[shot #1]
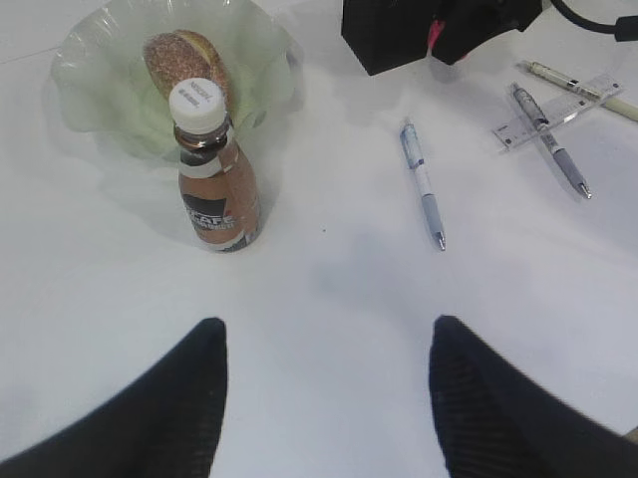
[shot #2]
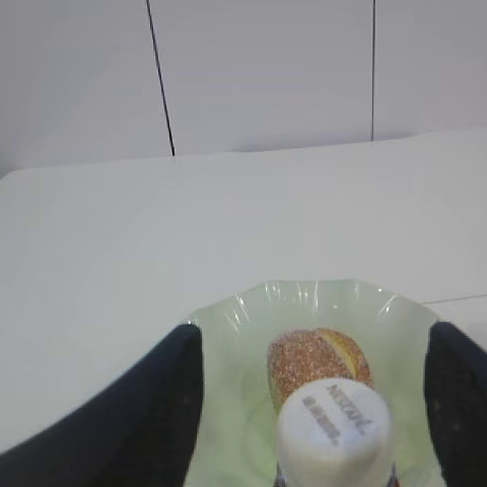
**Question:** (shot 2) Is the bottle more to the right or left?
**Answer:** right

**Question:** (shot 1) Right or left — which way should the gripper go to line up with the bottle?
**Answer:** left

